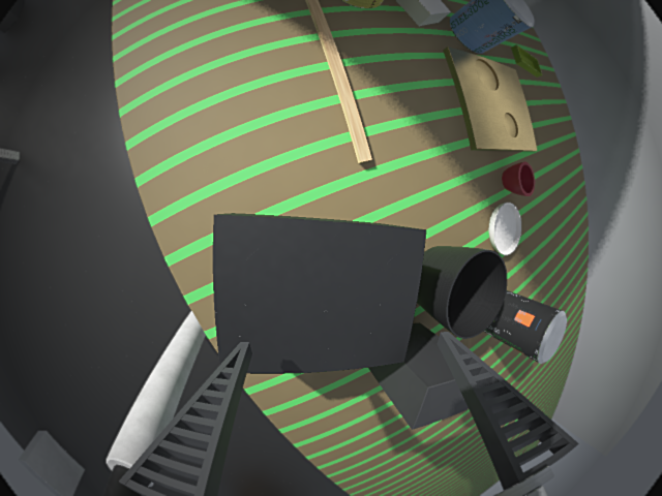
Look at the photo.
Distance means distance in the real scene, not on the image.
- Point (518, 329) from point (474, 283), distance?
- 7.9 cm
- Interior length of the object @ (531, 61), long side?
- 7.5 cm
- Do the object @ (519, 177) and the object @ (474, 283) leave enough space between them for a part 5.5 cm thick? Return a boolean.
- True
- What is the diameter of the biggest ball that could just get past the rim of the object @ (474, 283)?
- 8.5 cm
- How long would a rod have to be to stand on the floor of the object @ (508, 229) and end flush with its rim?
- 0.8 cm
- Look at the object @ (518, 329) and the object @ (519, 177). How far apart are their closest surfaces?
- 12.9 cm
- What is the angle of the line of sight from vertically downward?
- 17°
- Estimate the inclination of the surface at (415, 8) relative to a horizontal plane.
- 90°
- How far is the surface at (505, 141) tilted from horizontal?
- 1°
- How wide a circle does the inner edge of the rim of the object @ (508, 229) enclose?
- 6.9 cm
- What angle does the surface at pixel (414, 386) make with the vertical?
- 0°
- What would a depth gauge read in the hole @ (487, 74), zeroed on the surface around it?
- 0.5 cm
